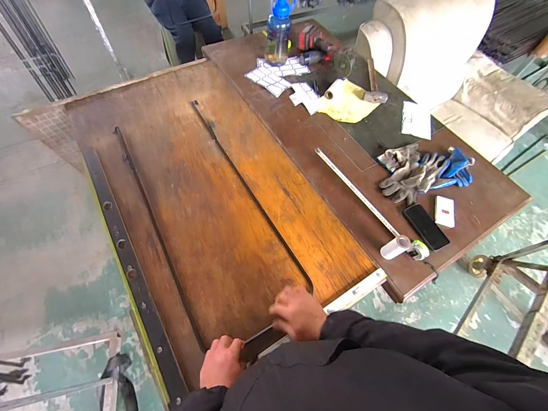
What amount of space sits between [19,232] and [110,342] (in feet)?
3.254

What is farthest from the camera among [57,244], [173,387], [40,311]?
[57,244]

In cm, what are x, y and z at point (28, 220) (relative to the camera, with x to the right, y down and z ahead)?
(-153.4, 9.1, 156.0)

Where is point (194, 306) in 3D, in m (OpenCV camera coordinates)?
(-0.216, 0.276, 0.680)

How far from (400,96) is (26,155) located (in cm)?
230.4

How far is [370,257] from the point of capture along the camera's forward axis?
0.765 m

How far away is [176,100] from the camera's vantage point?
1040mm

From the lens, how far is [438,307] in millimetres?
1441

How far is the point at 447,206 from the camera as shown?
0.843m

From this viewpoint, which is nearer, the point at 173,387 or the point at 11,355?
the point at 173,387

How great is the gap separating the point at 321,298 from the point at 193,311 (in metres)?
0.354

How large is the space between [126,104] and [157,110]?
0.436 ft

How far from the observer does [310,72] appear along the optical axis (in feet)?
3.885

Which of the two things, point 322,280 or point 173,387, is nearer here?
point 173,387

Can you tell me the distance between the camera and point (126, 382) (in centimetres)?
118.3

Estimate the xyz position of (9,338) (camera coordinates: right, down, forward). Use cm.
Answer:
(-131.1, 65.6, 123.6)

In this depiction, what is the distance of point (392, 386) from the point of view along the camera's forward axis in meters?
0.256

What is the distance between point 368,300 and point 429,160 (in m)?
0.868

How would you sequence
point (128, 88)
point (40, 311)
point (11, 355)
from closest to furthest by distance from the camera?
point (128, 88) → point (11, 355) → point (40, 311)

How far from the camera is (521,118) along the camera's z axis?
1.560m

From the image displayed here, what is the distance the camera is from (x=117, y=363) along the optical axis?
1.145m

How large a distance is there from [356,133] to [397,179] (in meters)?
0.254

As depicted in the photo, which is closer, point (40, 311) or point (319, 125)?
point (319, 125)
